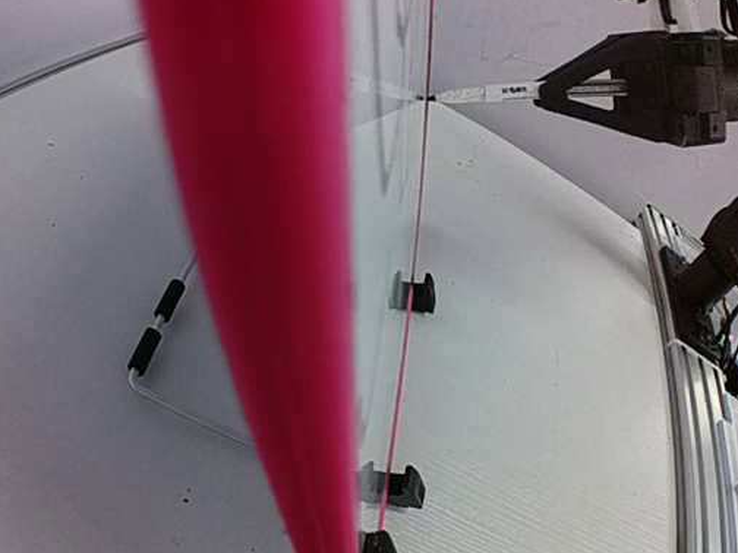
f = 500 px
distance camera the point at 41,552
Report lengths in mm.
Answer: 168
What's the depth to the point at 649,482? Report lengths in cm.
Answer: 33.8
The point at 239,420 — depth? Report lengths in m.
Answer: 0.258
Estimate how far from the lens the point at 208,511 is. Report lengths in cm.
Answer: 21.7
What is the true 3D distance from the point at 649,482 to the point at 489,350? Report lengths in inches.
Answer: 7.0
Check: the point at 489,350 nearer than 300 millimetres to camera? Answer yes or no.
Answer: no
